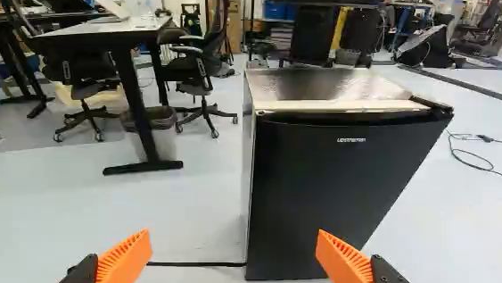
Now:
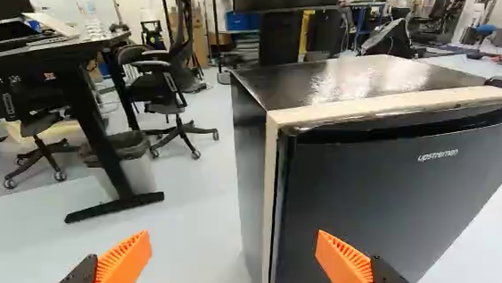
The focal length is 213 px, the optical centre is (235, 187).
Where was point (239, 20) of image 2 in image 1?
[276, 9]
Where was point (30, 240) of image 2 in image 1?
[75, 183]
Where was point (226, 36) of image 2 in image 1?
[262, 23]
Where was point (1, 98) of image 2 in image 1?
[60, 64]
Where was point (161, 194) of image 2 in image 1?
[181, 162]
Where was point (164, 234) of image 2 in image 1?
[179, 193]
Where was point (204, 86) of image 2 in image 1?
[232, 72]
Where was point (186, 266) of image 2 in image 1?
[194, 219]
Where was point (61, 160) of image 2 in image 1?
[100, 124]
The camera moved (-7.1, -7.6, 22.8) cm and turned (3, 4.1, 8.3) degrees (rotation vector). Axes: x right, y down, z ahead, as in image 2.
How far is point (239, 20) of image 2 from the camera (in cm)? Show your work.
Same point in image 1: (276, 9)
Lens distortion: small
Corrected for the turn = (276, 9) rotated by (-3, -4.1, -8.3) degrees = (235, 26)
Shift in y = 26 - 20 = 6 px, too small to triangulate
Depth by eye: about 383.7 cm
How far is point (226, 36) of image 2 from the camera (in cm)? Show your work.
Same point in image 1: (262, 23)
Lens distortion: small
Corrected for the turn = (262, 23) rotated by (-3, -4.1, -8.3) degrees = (224, 39)
Shift in y = 39 - 36 = 3 px, too small to triangulate
Depth by eye: about 433.1 cm
